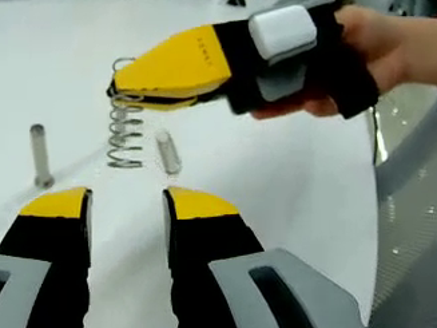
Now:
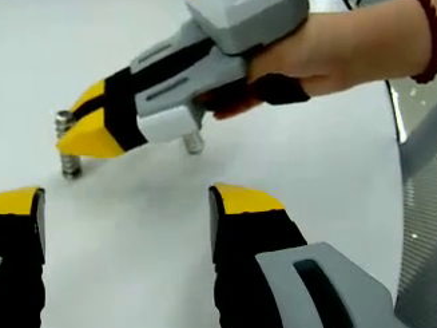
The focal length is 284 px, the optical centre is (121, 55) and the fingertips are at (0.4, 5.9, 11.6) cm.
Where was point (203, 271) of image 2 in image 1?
[165, 278]
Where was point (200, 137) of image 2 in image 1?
[177, 158]
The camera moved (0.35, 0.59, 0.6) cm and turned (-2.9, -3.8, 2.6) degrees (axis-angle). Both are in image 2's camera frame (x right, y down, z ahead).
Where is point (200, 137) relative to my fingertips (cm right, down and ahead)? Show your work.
Same point in image 1: (177, 158)
Lens distortion: small
Without the rotation = (177, 158) rotated by (2.9, 3.8, -2.6) degrees = (200, 140)
Disparity in y = 140 − 137 = 3 px, too small to triangulate
Depth ≈ 23.7 cm
Right of the camera ≈ 6.9 cm
Down from the camera ≈ 7.3 cm
From the fingertips = (right, down, depth) − fingertips = (6.9, 7.3, 23.7) − (0.4, 5.9, 11.6) = (6.5, 1.4, 12.1) cm
Would the fingertips close on that exact spot? no
